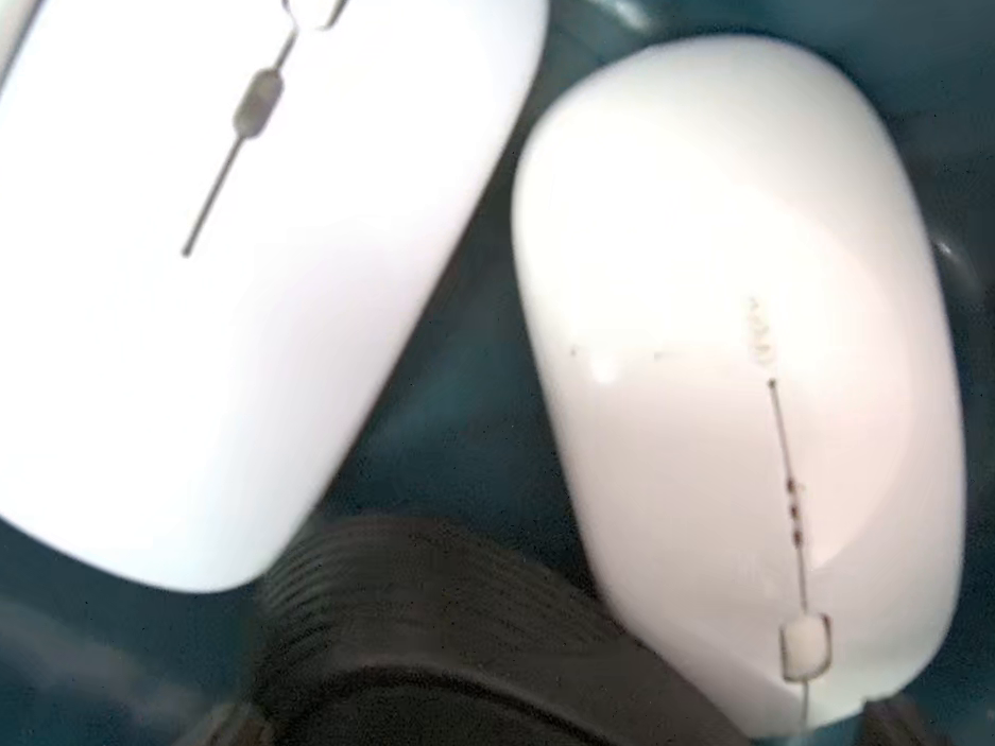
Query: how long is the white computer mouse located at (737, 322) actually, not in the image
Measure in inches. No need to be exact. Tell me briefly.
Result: That's around 4in.
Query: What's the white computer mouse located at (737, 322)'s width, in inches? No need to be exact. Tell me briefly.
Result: roughly 2in
